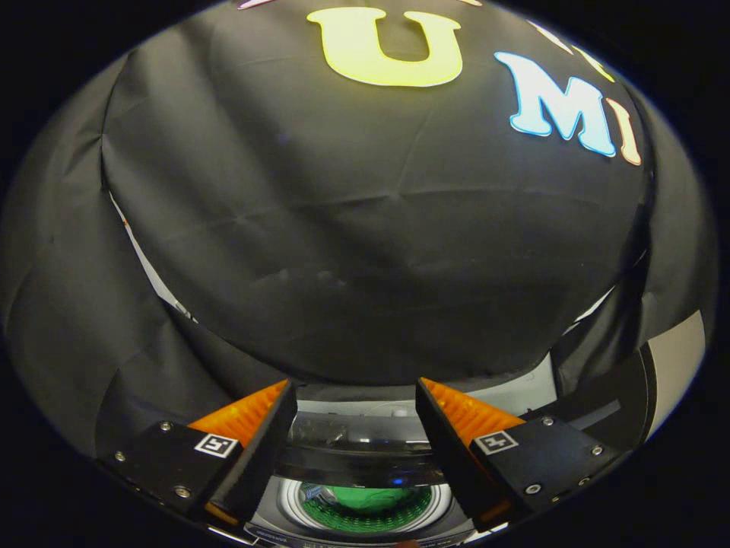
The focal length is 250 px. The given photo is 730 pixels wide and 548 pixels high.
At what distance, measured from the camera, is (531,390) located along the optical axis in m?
0.85

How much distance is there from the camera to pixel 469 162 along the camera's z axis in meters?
0.46

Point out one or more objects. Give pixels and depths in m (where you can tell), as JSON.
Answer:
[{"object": "black cloth wall", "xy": [353, 251], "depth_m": 0.549}, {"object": "washing machine", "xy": [364, 525]}]

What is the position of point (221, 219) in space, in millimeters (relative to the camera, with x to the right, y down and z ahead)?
(-283, -127, 426)

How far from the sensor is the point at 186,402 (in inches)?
18.32

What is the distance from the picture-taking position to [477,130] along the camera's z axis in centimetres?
41.5

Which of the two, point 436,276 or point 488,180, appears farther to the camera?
point 436,276

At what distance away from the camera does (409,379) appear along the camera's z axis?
3.012 ft

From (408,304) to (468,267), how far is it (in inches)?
7.74

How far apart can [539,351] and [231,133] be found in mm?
1379

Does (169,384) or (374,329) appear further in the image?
(374,329)

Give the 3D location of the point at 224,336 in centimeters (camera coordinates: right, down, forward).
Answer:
(-40.4, 20.3, 61.5)

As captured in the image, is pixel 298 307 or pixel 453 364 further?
pixel 453 364

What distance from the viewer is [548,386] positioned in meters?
0.84

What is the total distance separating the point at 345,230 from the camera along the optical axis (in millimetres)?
516

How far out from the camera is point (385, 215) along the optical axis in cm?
51.0

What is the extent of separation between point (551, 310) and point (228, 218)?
1046 millimetres

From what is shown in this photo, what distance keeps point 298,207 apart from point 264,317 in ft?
1.11
